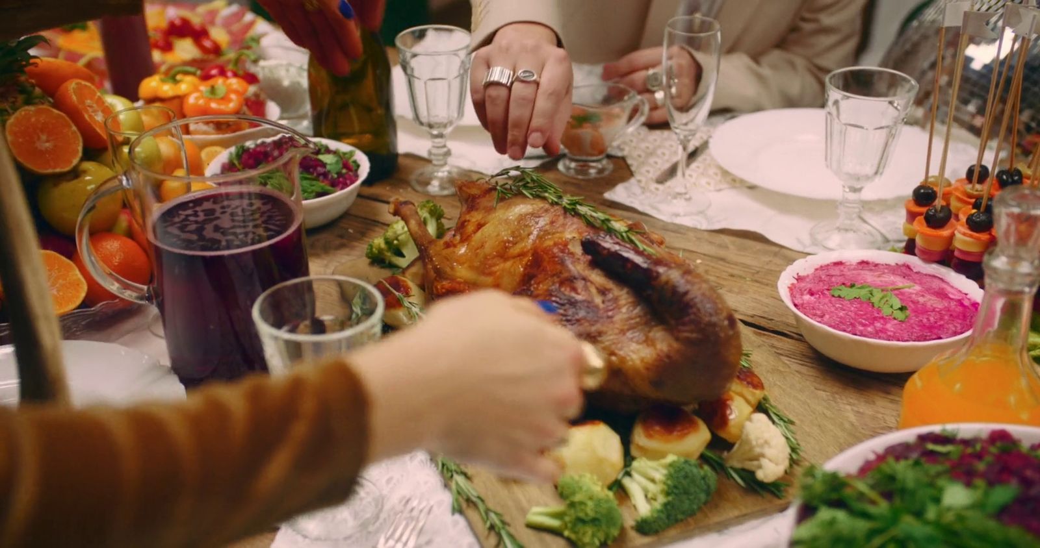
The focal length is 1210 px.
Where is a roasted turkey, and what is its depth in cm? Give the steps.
Location: (590, 293)
Edges: (393, 202), (736, 367)
Size in pixels = √((736 - 393)² + (367 - 202)²) = 381 px
True size ≈ 29.9 cm
Depth = focal length × true size / size in pixels = 1210 × 29.9 / 381 = 95.0 cm
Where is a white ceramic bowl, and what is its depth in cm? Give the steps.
Location: (864, 345)
Edges: (781, 299), (970, 332)
Size in pixels = √((970 - 781)² + (332 - 299)²) = 192 px
True size ≈ 15.8 cm
Depth = focal length × true size / size in pixels = 1210 × 15.8 / 192 = 99.6 cm
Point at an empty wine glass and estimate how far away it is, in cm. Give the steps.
Location: (691, 90)
Edges: (686, 213), (693, 15)
Size in pixels = √((693 - 686)² + (213 - 15)²) = 198 px
True size ≈ 20.3 cm
Depth = focal length × true size / size in pixels = 1210 × 20.3 / 198 = 124.1 cm
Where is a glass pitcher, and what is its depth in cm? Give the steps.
Location: (209, 235)
Edges: (195, 384), (220, 116)
Size in pixels = √((220 - 195)² + (384 - 116)²) = 269 px
True size ≈ 20.6 cm
Depth = focal length × true size / size in pixels = 1210 × 20.6 / 269 = 92.7 cm
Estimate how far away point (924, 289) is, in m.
1.04
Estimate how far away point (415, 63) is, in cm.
129.6
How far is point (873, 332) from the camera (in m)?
0.99
